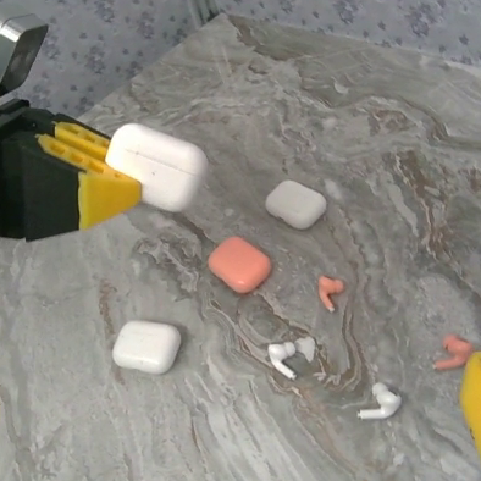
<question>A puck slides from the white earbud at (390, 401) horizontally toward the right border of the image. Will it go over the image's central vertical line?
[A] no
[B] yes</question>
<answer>A</answer>
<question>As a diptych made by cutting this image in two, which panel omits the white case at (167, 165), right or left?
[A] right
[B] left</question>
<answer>A</answer>
